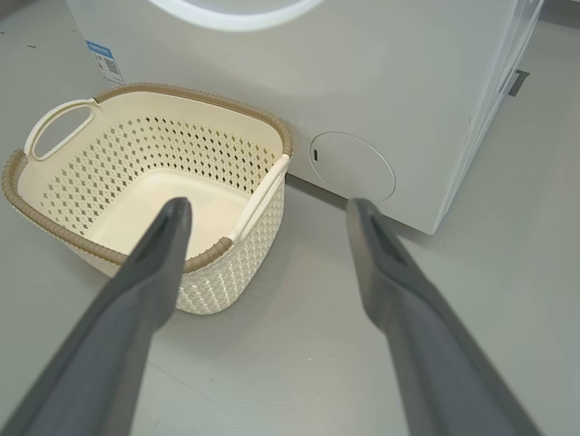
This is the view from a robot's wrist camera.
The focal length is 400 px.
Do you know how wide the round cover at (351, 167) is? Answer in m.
0.110 metres

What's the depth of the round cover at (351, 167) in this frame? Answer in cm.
47.1 centimetres

